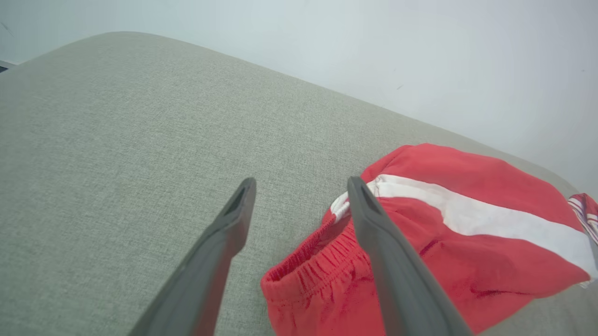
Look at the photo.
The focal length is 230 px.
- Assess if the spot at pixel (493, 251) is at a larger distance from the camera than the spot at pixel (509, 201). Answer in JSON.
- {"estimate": false}
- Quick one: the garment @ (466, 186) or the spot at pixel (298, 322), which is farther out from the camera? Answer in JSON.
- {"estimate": "garment @ (466, 186)"}
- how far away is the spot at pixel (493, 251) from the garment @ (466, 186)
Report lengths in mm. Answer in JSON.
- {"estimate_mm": 64}
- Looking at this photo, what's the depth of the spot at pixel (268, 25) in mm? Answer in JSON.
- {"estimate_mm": 505}
